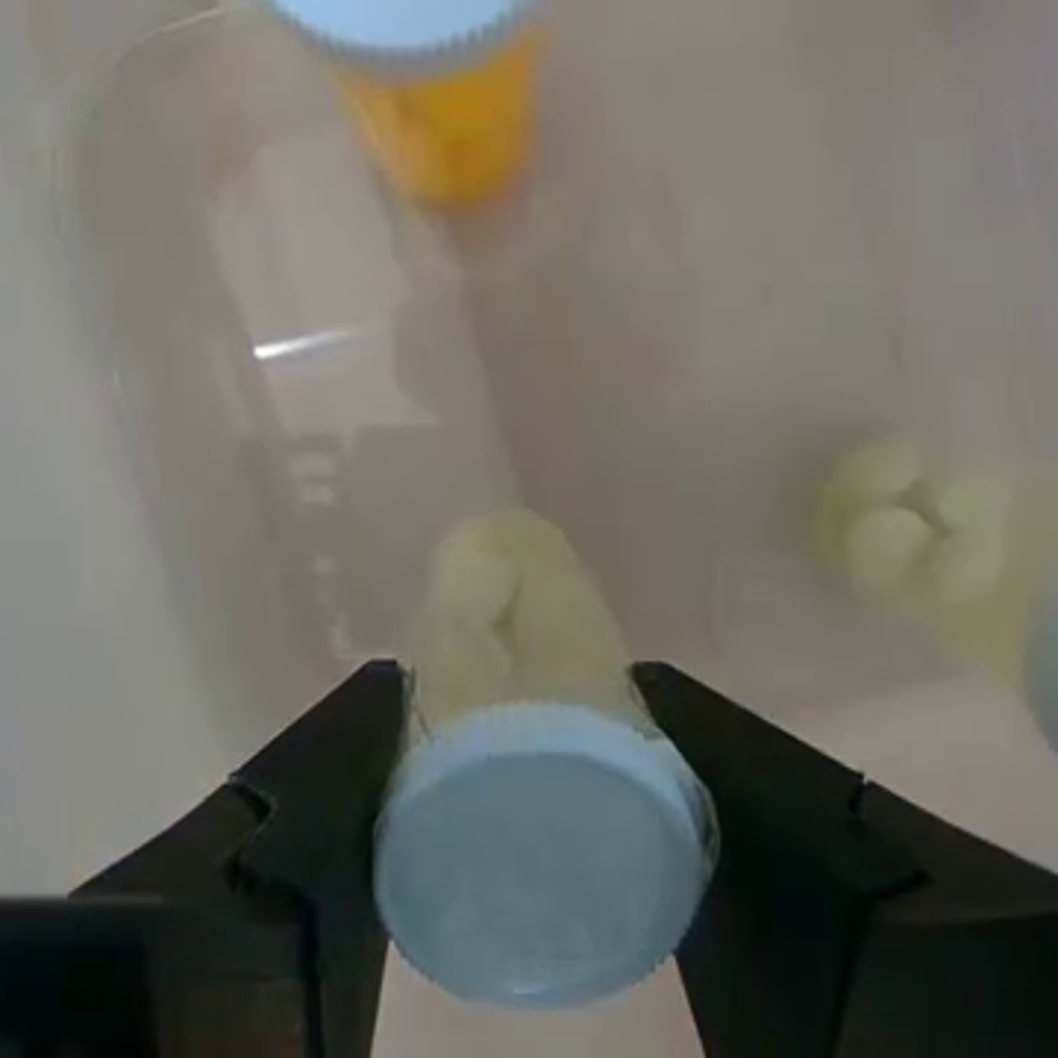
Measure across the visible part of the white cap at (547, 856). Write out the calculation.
Physical span: about 2.5 cm
Endpoints: (377, 856), (709, 856)
Span in pixels = 709 - 377 = 332 px
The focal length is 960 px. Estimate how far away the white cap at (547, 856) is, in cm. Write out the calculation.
Depth = focal length * physical span / span in pixels = 960 * 2.5 / 332 = 7.2 cm
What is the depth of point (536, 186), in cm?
12.9
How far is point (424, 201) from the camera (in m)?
0.130
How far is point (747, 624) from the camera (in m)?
0.138
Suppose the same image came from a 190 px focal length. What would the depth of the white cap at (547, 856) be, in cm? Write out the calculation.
Depth = focal length * physical span / span in pixels = 190 * 2.5 / 332 = 1.4 cm
